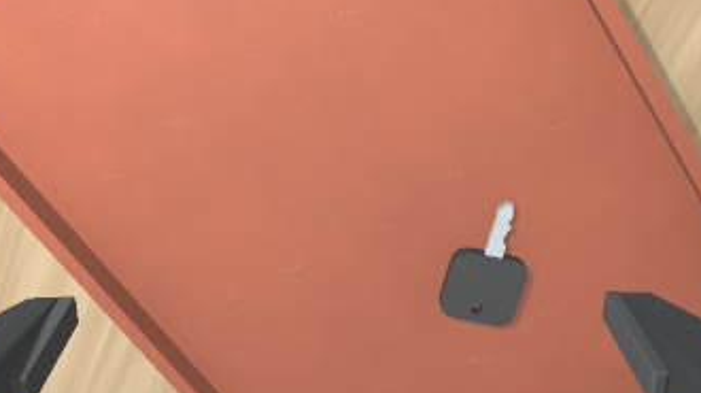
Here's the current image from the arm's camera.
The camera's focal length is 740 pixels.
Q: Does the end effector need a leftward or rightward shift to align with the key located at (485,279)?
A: Right.
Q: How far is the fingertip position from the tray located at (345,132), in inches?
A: Approximately 4.8 in.
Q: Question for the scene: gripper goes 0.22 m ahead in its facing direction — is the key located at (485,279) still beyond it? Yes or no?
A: no
